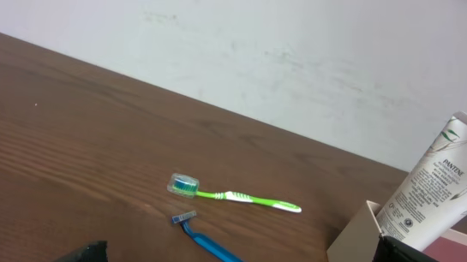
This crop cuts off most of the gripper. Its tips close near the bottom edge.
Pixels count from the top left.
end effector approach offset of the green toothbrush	21.9 centimeters.
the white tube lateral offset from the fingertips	Right 18.6 centimeters.
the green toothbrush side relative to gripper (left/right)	Left.
